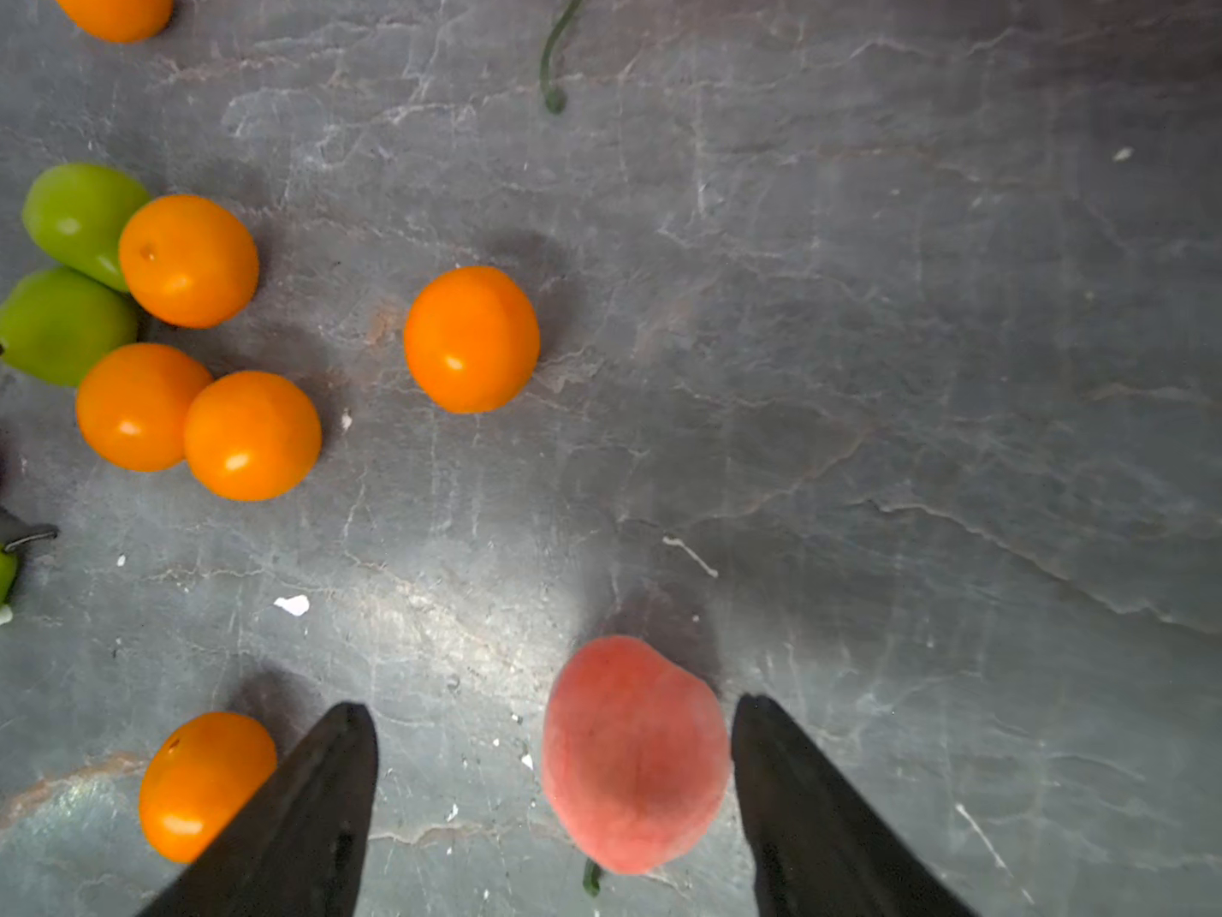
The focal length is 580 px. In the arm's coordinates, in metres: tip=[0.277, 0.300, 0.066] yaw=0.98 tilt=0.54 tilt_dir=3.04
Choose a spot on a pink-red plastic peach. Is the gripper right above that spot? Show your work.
Pink-red plastic peach: pixel (633, 758)
Going straight down, the gripper lands at: (593, 633)
Error right in the picture ≈ 0.012 m
Error up in the picture ≈ -0.014 m
Picture right, in the arm's axes = (cos(yaw), sin(yaw)) = (cos(0.98), sin(0.98)) = (0.557, 0.830)
Picture up, in the arm's axes = (-sin(yaw), cos(yaw)) = (-0.830, 0.557)
Move = error right × picture right + error up × picture up = 0.012 × (0.557, 0.830) + (-0.014) × (-0.830, 0.557) = (0.018, 0.002) m
Target = tip + move = (0.277, 0.300) + (0.018, 0.002) = (0.295, 0.302) m
Length of the move = √(0.018² + 0.002²) = 0.018 m
Lined up (within 0.02 m)? 0.018 < 0.02, so yes
